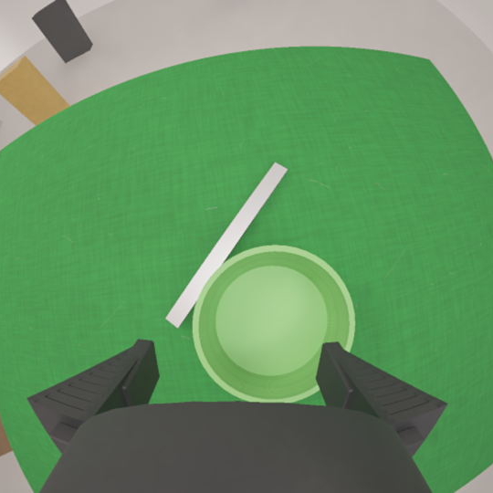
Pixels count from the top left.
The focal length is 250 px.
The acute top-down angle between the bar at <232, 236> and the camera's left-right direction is 56°.
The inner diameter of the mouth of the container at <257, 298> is 105mm.
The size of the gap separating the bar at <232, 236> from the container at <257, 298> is 11mm.
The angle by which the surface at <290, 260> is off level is 83°.
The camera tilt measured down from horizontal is 78°.
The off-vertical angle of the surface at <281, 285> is 90°.
